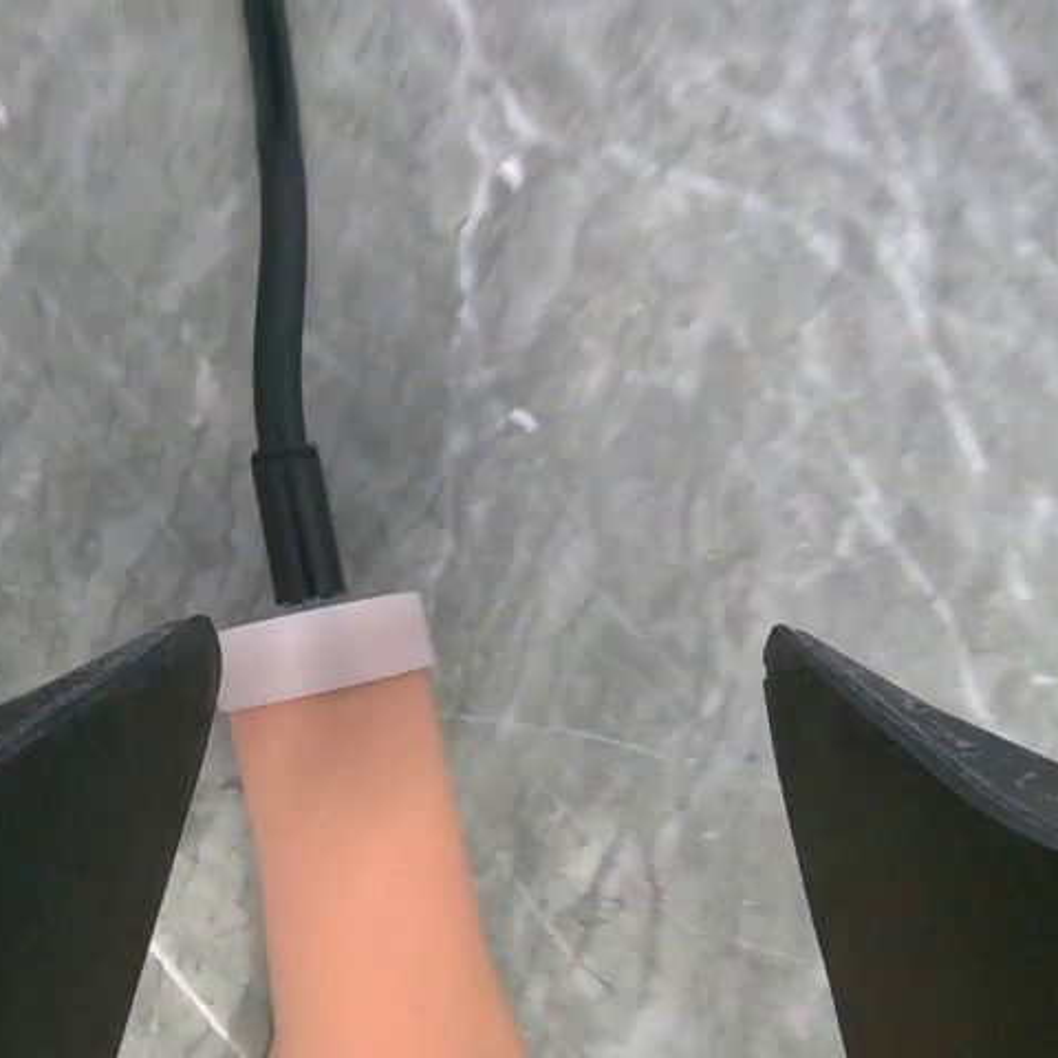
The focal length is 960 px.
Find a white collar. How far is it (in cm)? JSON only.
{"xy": [325, 651], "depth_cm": 19.5}
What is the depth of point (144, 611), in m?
0.230
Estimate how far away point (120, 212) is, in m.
0.242
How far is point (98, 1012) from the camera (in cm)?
10.9
